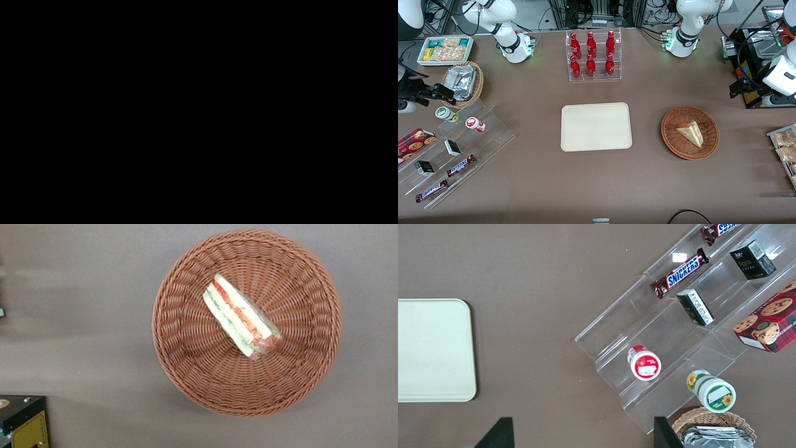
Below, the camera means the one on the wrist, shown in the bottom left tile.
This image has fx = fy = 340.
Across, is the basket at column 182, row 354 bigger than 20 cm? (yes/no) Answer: Yes
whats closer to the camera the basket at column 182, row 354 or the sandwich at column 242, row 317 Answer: The sandwich is in front.
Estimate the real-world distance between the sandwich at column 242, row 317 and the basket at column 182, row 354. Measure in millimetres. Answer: About 148 mm apart.
